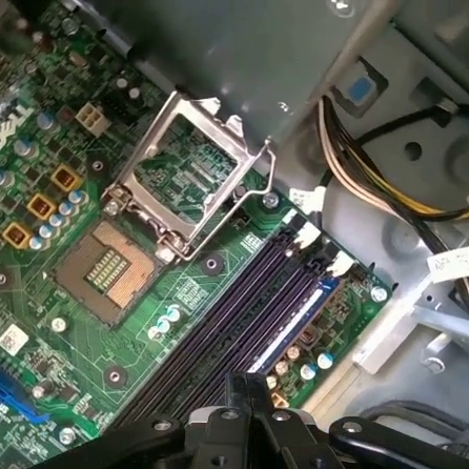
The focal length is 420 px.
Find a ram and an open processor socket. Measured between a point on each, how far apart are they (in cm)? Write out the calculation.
Ram: at (301, 309), depth ≈ 19.2 cm
Open processor socket: at (106, 264), depth ≈ 20.8 cm
Difference across the image ≈ 9.6 cm
Depth difference = 20.8 - 19.2 = 1.6 cm
Straight-line distance = √(difference across the image² + depth difference²) = √(9.6² + 1.6²) = 9.7 cm
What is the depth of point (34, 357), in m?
0.209
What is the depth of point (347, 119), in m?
0.217
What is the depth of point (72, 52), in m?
0.203
